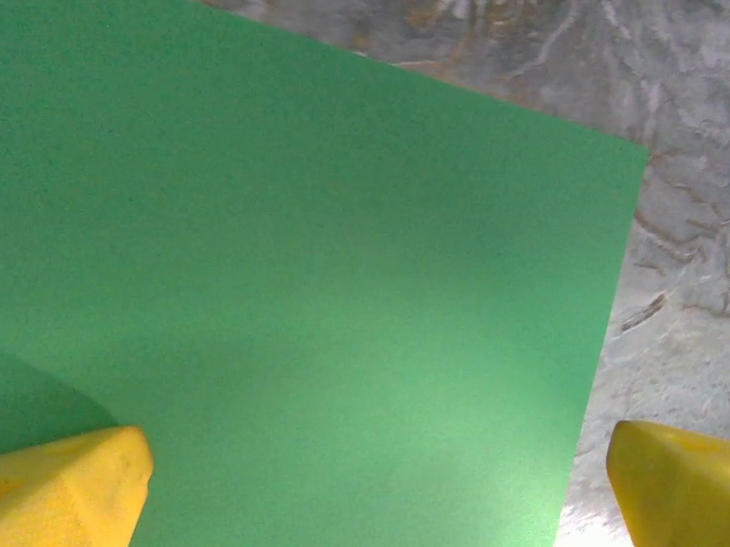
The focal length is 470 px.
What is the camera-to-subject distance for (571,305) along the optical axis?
0.142m

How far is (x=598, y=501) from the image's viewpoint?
17.2 cm

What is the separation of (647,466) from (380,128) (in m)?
0.084

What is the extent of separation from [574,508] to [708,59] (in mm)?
161

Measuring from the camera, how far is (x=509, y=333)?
132mm

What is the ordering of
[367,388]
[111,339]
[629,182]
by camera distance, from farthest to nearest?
[629,182] → [367,388] → [111,339]

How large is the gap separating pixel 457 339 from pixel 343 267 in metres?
0.040

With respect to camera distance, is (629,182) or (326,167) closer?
(326,167)

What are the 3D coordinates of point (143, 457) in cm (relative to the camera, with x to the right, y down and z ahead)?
(-4.5, 3.7, 9.3)

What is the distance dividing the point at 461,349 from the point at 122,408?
0.082 m

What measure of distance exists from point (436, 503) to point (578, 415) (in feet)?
0.193

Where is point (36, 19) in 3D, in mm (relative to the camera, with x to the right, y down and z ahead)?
(-53, -41, 74)

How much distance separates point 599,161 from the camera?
0.442 ft

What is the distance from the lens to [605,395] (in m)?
0.161

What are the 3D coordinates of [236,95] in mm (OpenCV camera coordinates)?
(-25, -34, 88)

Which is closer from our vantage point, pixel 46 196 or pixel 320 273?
pixel 46 196

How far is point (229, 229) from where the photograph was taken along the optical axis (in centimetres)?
9.3

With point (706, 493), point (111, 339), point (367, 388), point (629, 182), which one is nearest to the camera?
point (706, 493)

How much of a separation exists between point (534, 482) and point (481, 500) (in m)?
0.023

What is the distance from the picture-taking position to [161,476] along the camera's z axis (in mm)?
97

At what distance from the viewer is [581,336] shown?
147mm

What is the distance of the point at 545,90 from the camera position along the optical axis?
12.3 centimetres

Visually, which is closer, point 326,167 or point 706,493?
point 706,493
